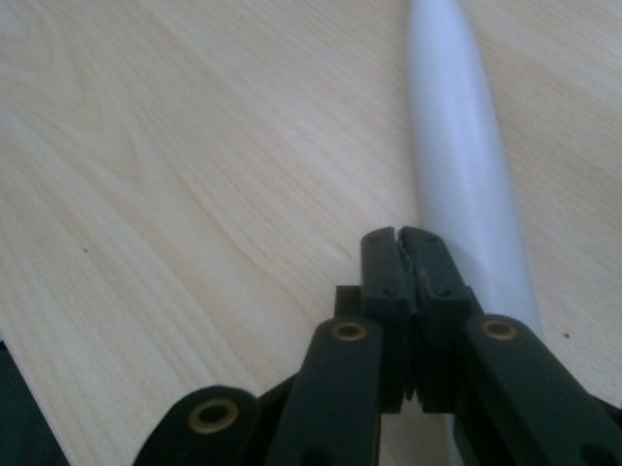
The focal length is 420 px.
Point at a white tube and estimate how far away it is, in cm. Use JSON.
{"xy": [467, 193], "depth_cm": 11.9}
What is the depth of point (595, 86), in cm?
14.3
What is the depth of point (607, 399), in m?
0.110
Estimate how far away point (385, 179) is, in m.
0.139
